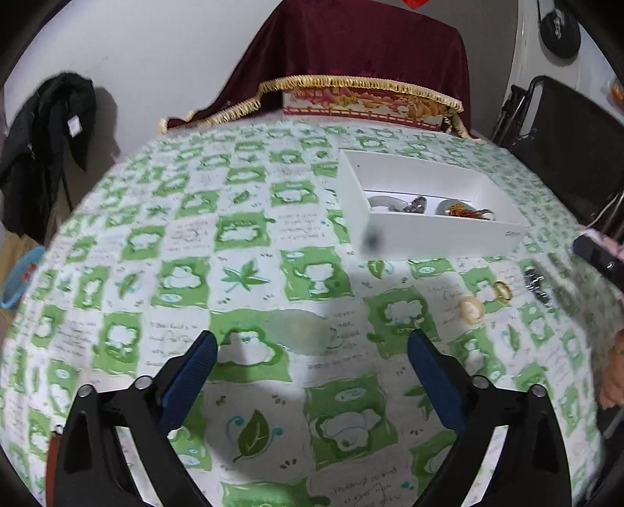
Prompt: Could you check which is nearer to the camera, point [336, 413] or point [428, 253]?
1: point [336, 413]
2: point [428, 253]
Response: 1

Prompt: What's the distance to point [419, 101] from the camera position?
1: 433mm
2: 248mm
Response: 1

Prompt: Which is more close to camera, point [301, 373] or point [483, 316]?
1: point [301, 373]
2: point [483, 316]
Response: 1

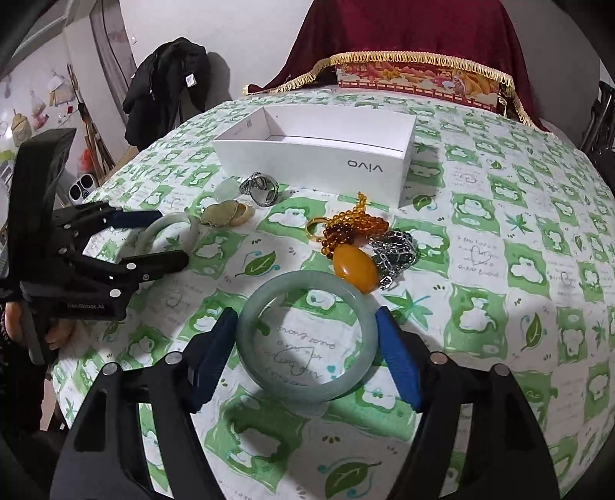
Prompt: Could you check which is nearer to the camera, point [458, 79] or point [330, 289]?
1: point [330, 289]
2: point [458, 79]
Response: 1

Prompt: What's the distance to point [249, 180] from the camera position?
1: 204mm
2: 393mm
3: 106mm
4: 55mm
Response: 1

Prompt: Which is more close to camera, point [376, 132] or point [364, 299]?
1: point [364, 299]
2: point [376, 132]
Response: 1

